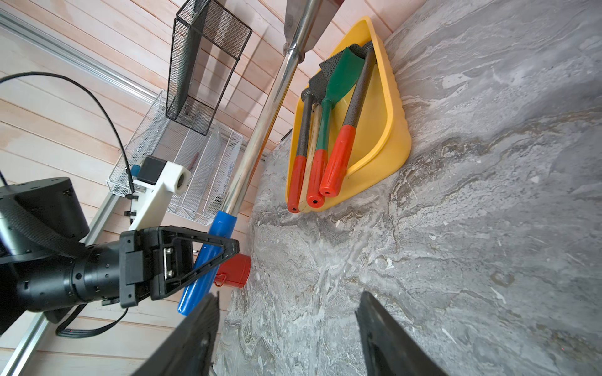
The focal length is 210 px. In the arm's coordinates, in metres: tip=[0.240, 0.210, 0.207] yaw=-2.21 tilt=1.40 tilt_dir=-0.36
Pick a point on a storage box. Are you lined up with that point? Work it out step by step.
Storage box: at (392, 113)
Where the gripper would land if lowered straight down: (500, 355)
Gap right in the image ≈ 0.047 m, ignoring height (the point only appears left of the landing spot because of the viewpoint)
Gap up in the image ≈ 0.217 m
Image right, in the arm's axes = (cos(yaw), sin(yaw)) = (cos(-2.21), sin(-2.21)) = (-0.597, -0.803)
Image up, in the arm's axes = (-sin(yaw), cos(yaw)) = (0.803, -0.597)
Move = gap right × image right + gap up × image up = 0.047 × (-0.597, -0.803) + 0.217 × (0.803, -0.597) = (0.146, -0.167) m
New position = tip + move = (0.240, 0.210) + (0.146, -0.167) = (0.386, 0.043) m
Distance to move = √(0.146² + (-0.167)²) = 0.222 m
Lined up (within 0.02 m)? 0.222 ≥ 0.02, so no
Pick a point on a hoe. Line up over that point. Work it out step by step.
Hoe: at (261, 129)
Where the gripper would land if lowered straight down: (500, 355)
Gap right in the image ≈ -0.053 m
Gap up in the image ≈ 0.202 m
Image right, in the arm's axes = (cos(yaw), sin(yaw)) = (cos(-2.21), sin(-2.21)) = (-0.597, -0.803)
Image up, in the arm's axes = (-sin(yaw), cos(yaw)) = (0.803, -0.597)
Move = gap right × image right + gap up × image up = -0.053 × (-0.597, -0.803) + 0.202 × (0.803, -0.597) = (0.194, -0.078) m
New position = tip + move = (0.240, 0.210) + (0.194, -0.078) = (0.434, 0.132) m
Distance to move = √(0.194² + (-0.078)²) = 0.209 m
Already lined up (within 0.02 m)? 0.209 ≥ 0.02, so no
